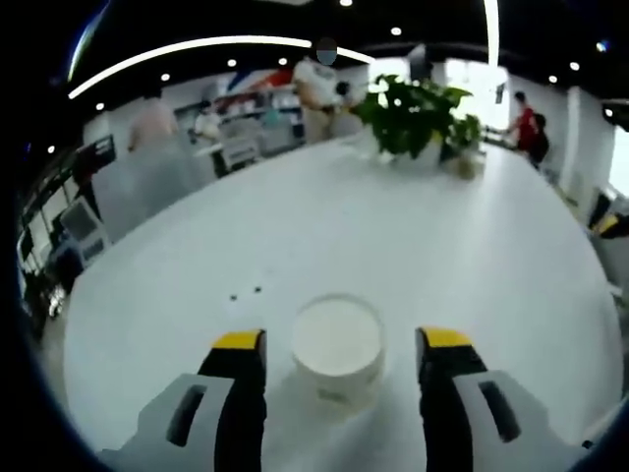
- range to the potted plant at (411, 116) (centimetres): 42.8
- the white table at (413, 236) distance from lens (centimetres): 30.6
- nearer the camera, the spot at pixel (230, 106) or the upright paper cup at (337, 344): upright paper cup at (337, 344)
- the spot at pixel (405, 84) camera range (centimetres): 40.5
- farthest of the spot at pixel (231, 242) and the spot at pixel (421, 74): spot at pixel (421, 74)
